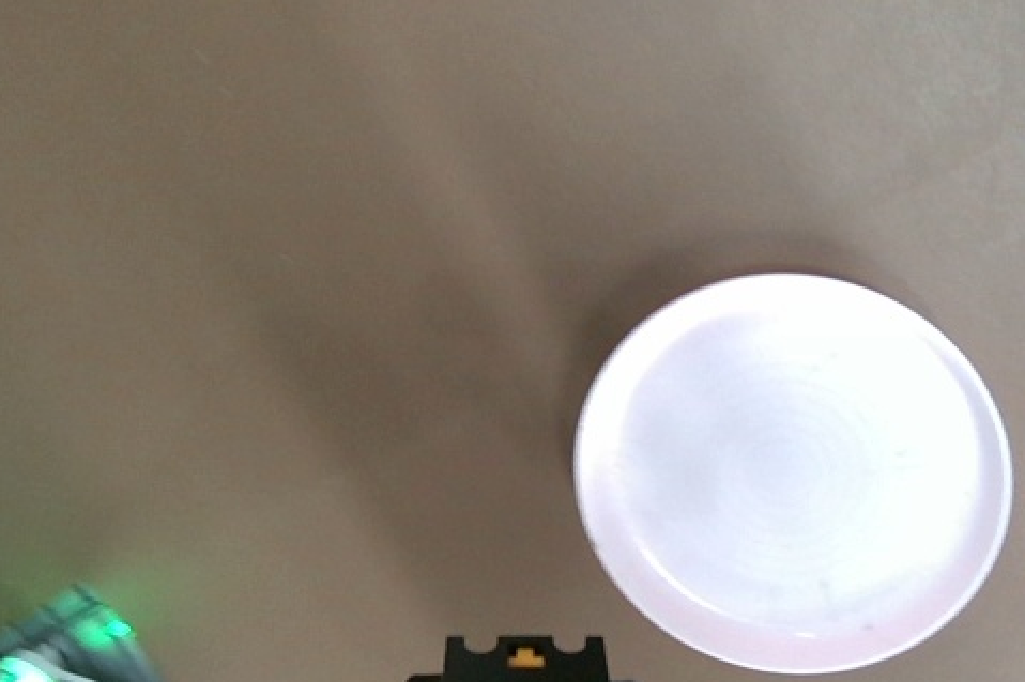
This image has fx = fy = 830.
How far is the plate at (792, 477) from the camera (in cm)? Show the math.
Real size: about 18.6 cm
Opposite edges: (574, 473), (1011, 473)
Size in pixels = 1011 - 574 = 437 px
Depth = focal length * real size / size in pixels = 830 * 18.6 / 437 = 35.3 cm
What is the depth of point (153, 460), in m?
0.481
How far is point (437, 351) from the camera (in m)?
0.409
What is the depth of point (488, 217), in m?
0.382
